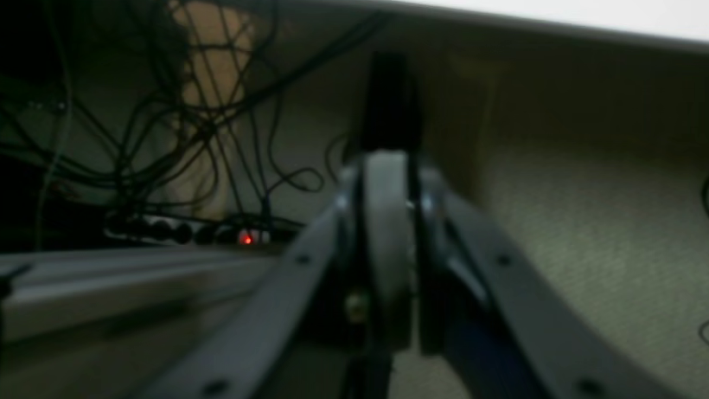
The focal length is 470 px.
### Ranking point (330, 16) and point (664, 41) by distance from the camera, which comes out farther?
Point (330, 16).

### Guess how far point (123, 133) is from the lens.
Around 39.9 in.

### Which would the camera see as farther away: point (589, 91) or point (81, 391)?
Point (589, 91).

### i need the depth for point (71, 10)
Around 40.1 in.

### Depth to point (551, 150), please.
Around 34.1 in.

